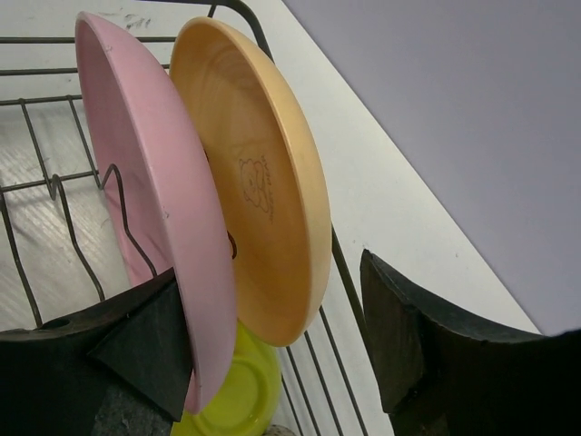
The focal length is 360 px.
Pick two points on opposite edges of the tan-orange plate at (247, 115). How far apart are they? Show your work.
Actual span ≈ 15.3 cm
Opposite edges: (217, 21), (304, 328)
Apparent span = √((304 - 217)² + (328 - 21)²) = 319 px
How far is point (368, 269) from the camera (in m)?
0.13
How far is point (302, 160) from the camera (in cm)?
14.4
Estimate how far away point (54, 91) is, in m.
0.29
